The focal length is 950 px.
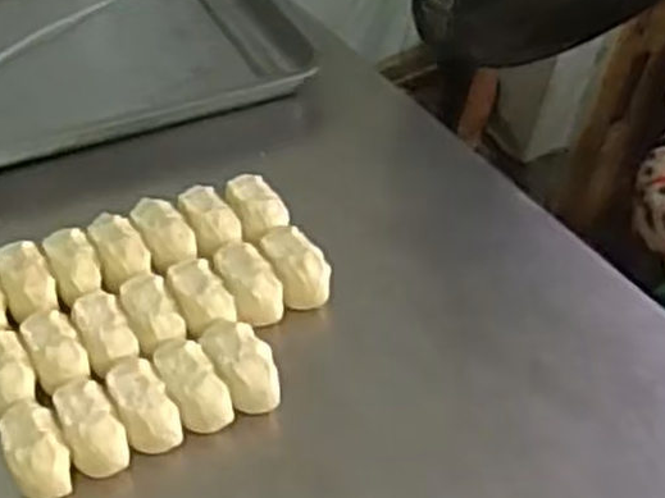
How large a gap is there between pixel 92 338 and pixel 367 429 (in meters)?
0.21

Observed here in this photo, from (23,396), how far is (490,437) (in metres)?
0.34

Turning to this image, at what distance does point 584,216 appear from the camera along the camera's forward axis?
1.78 metres

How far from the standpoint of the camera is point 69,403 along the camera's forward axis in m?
0.65

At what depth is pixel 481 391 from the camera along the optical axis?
0.76 m

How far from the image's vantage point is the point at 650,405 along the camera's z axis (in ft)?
2.45

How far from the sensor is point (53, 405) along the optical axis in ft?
2.17

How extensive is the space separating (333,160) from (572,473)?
35.4cm

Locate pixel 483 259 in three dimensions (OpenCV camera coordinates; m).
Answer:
(0.119, 0.009, 0.838)

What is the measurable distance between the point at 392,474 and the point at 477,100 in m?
0.66

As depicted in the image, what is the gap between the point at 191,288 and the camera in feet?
2.41

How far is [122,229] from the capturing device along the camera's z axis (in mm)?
779

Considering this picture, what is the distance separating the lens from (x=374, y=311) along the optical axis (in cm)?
79.8

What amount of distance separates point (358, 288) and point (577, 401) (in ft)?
0.60

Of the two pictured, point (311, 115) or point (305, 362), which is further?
point (311, 115)

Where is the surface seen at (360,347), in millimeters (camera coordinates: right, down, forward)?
(18, 78, 771)

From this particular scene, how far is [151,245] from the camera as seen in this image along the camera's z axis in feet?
2.53

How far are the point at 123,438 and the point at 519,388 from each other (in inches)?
11.88

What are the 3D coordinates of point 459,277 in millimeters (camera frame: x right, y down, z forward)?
(98, 23, 827)

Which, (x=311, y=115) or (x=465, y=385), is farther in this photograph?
(x=311, y=115)
